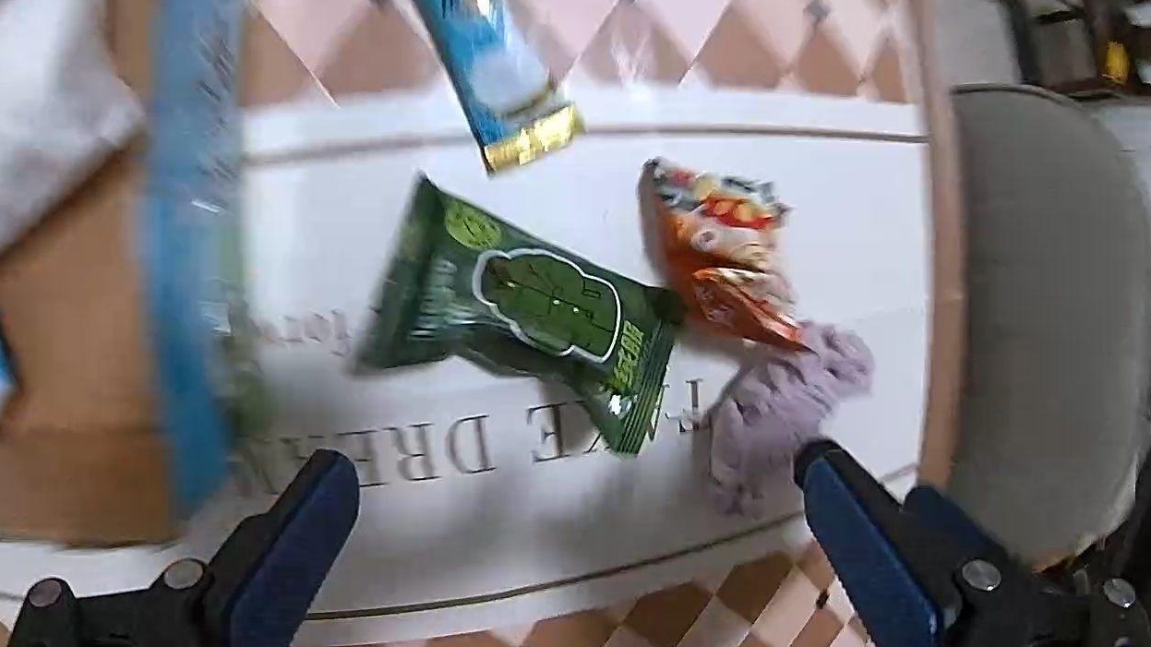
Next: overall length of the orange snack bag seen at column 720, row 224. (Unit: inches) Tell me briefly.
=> Best guess, 2.6 in.
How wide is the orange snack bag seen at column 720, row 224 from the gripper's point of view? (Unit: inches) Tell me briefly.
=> Best guess: 1.8 in.
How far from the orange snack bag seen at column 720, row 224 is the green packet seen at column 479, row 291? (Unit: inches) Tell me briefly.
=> approx 3.8 in
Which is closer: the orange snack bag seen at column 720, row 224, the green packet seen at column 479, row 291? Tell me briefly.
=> I'd say the green packet.
